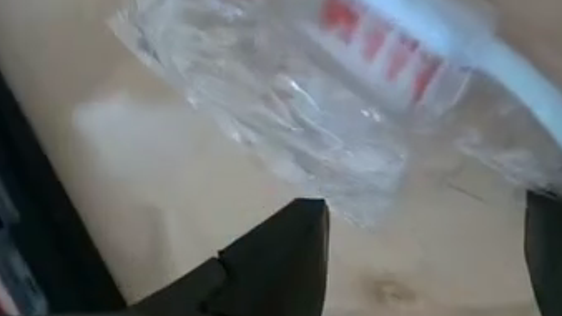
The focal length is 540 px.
### Estimate the camera's range to the spot at pixel (120,120). Answer in centimetres.
20.1

### At what distance from the camera does the spot at pixel (371,125) appear, in centimetres?
12.4

### Camera distance of the spot at pixel (112,255), in centimetres?
25.3

### How far off is the spot at pixel (325,79) from whoever took this picture, in centimetres?
12.8

### Does the spot at pixel (250,115) appear deeper in the image than the spot at pixel (361,32)?
yes

### What distance separates the spot at pixel (298,280) from the camera, in centimetres?
8.2

